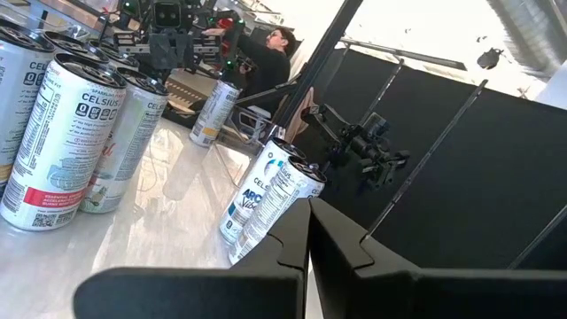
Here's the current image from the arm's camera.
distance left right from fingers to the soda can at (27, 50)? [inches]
8.2in to the left
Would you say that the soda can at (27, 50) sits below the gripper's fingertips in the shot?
no
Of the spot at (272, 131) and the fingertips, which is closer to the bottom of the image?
the fingertips
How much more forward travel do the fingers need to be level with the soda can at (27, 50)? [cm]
about 13.7cm
